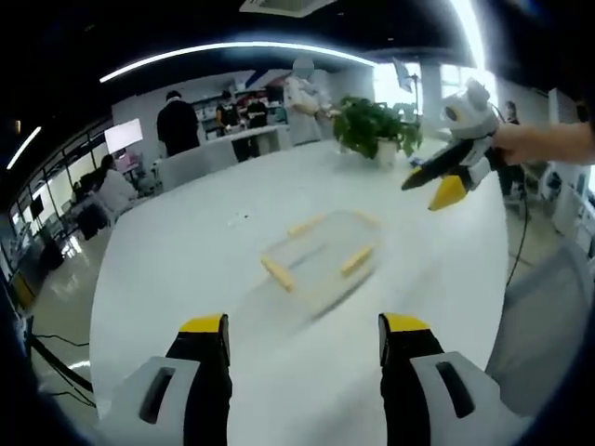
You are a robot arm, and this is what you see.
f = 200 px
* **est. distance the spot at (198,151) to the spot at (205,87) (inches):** 168.0
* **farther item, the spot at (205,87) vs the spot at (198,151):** spot at (205,87)
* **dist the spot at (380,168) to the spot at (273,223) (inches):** 19.9
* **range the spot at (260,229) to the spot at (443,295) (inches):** 15.4
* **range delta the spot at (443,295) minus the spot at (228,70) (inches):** -128.4
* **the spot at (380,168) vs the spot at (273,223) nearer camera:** spot at (273,223)
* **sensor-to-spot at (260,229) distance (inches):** 17.4
